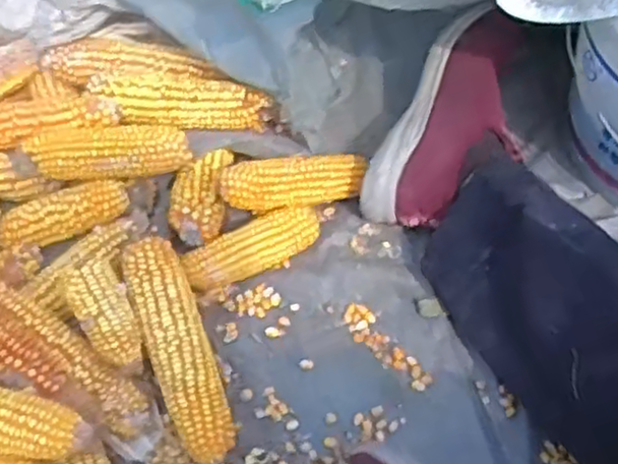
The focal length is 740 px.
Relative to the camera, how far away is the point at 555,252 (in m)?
0.574

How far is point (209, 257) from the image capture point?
69.7 centimetres

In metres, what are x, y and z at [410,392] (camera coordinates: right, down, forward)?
(0.089, 0.142, 0.647)

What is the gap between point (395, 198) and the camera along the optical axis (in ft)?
2.309

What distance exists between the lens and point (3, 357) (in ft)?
1.934

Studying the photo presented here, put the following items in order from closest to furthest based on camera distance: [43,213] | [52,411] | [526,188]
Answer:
[52,411], [526,188], [43,213]

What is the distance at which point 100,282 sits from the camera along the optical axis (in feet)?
2.110

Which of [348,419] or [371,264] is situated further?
[371,264]

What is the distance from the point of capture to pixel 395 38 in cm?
84.4

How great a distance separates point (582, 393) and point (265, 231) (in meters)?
0.316

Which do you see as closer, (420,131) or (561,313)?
(561,313)

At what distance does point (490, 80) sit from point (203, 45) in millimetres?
275

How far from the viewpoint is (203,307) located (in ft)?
2.322

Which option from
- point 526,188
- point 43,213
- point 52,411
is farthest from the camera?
point 43,213

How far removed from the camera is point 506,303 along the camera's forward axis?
0.613m

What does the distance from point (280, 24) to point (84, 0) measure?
0.207 meters

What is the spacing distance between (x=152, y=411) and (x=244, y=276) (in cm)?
14.7

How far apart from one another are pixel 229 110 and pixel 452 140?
0.705 ft

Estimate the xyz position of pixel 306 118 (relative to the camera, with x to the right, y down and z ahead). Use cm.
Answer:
(-0.2, -10.4, 68.3)

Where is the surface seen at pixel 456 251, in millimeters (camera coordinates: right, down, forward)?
(134, 18, 663)

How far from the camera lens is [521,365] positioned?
612 mm

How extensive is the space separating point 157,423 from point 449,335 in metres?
0.271
